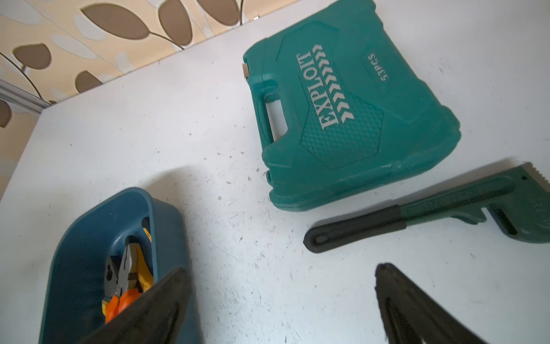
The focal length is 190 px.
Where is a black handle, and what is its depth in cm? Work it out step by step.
Pixel: (327, 237)
Endpoints: (304, 243), (401, 216)
Apparent span = √((401 − 304)² + (243 − 216)²) = 101 px
True span ≈ 10.5 cm
Distance = focal length × true span / apparent span = 190 × 10.5 / 101 = 19.8 cm
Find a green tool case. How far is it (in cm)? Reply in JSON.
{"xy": [373, 130], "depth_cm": 19.7}
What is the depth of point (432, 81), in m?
0.254
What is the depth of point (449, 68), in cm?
25.3
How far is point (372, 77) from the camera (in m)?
0.215
